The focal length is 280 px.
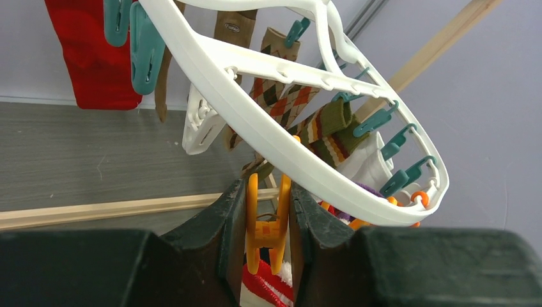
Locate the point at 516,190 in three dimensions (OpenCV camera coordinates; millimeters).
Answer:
(449, 65, 499)

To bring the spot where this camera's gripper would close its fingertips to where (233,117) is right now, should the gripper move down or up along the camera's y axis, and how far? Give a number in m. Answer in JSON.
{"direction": "up", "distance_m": 0.034}

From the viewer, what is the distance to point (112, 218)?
49.8cm

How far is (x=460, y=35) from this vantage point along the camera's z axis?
37.3 centimetres

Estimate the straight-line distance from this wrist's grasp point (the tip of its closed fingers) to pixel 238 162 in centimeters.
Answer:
58.3

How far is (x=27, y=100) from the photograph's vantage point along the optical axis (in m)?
0.54

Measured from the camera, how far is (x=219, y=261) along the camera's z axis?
7.3 cm

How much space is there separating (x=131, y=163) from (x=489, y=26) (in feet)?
2.49

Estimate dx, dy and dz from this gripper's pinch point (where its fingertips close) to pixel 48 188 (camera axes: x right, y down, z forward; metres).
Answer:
(-0.385, 0.041, 0.327)

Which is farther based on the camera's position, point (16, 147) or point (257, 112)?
point (16, 147)

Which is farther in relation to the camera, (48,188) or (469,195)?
(469,195)

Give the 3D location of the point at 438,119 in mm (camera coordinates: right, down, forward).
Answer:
(365, -78, 596)

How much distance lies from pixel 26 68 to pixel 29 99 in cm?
6.8

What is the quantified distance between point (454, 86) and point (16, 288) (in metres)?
0.70

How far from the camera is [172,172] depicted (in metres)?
0.61

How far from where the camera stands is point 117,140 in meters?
0.59

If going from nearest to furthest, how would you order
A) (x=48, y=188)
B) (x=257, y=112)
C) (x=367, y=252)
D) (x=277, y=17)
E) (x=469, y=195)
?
(x=367, y=252), (x=257, y=112), (x=48, y=188), (x=469, y=195), (x=277, y=17)

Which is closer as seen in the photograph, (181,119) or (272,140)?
(272,140)

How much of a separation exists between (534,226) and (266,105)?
522mm

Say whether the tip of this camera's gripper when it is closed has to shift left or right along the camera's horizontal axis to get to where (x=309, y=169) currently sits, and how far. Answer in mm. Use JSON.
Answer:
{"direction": "right", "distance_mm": 19}

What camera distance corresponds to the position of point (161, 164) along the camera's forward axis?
0.61 meters

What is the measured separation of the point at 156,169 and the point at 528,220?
0.72 m

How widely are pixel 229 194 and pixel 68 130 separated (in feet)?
1.91

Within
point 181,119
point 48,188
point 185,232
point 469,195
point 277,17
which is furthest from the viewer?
point 181,119

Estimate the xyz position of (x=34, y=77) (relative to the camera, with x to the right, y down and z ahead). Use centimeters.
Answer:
(-45.7, -15.1, 52.8)

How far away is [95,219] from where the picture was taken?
1.572ft

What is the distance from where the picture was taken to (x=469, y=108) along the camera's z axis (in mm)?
550
